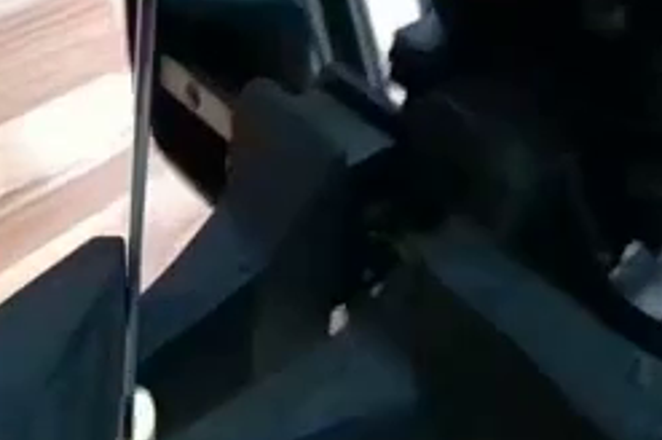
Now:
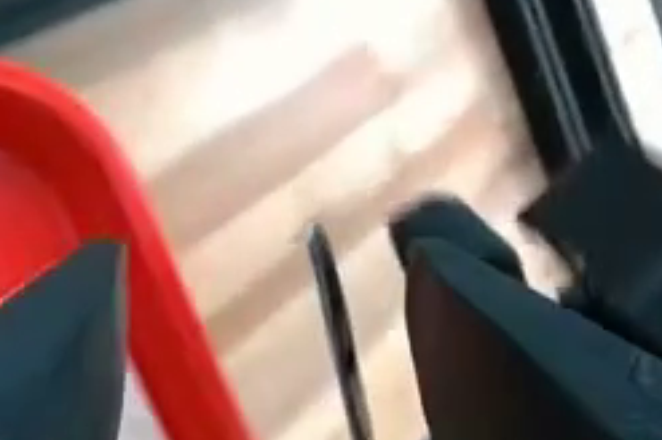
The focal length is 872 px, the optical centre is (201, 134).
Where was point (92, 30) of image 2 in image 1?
out of view
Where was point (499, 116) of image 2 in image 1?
hidden
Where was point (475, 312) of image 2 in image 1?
on the gripper
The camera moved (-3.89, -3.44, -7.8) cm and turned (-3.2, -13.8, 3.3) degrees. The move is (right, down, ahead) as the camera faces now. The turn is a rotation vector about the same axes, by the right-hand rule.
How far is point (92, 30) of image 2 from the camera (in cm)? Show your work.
Match in image 1: out of view, so can't triangulate
Depth ≈ 31.8 cm
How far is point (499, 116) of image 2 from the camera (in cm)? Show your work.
Match in image 1: hidden, so can't triangulate
Depth ≈ 47.0 cm
